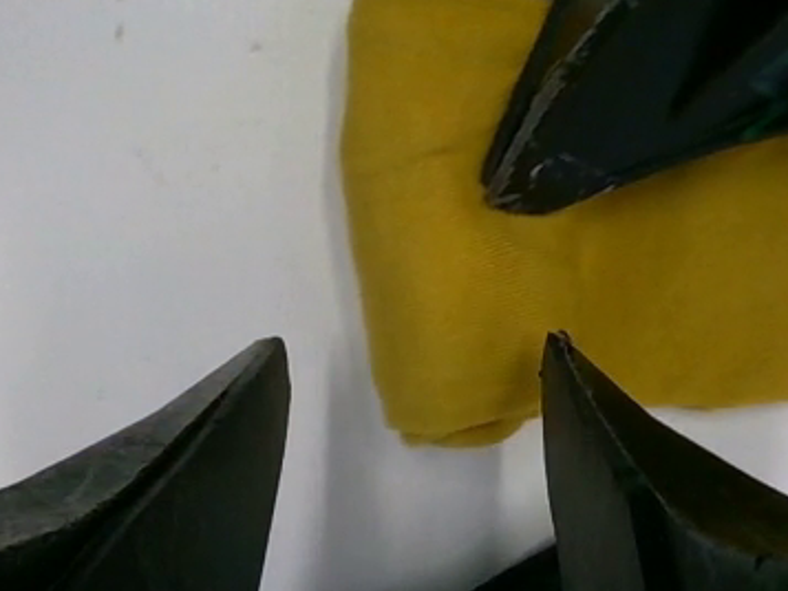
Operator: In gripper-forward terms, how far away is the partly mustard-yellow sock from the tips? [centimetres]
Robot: 2.8 cm.
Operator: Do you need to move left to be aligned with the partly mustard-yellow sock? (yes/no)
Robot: No.
